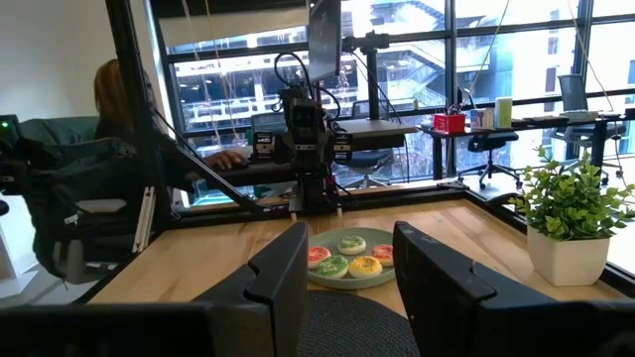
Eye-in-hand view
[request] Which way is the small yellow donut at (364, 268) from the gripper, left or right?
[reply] Right
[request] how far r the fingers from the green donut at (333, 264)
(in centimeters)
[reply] 38.9 centimeters
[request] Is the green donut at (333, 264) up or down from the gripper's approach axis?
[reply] Down
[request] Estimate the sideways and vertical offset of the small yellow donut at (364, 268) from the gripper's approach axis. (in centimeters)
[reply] Right 4.8 centimeters / down 22.8 centimeters
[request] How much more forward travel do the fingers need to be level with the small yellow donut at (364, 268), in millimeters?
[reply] 297 millimeters
